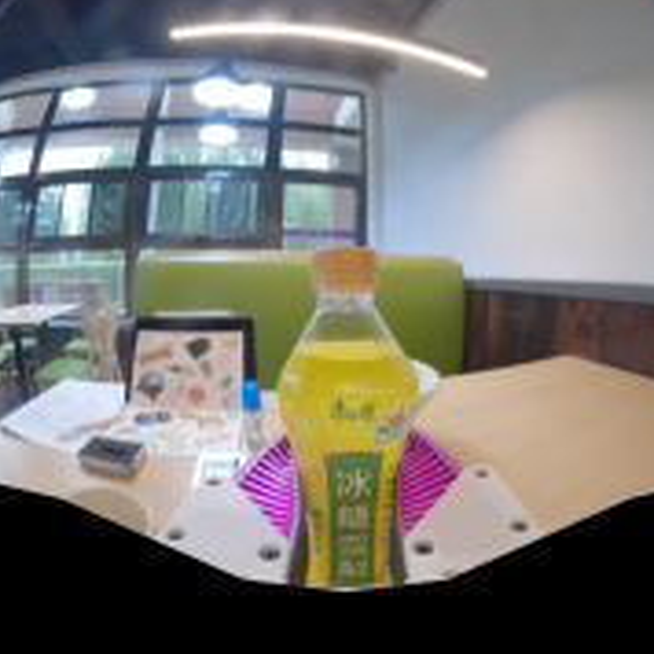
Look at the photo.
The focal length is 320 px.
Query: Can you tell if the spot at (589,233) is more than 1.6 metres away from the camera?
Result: Nope
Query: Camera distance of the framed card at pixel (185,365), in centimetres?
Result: 52 centimetres
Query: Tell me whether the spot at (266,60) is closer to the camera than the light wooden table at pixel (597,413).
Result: Nope
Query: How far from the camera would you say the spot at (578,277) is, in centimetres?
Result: 78 centimetres
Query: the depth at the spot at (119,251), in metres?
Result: 2.24 metres
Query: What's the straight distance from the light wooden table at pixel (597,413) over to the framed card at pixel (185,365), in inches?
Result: 29 inches
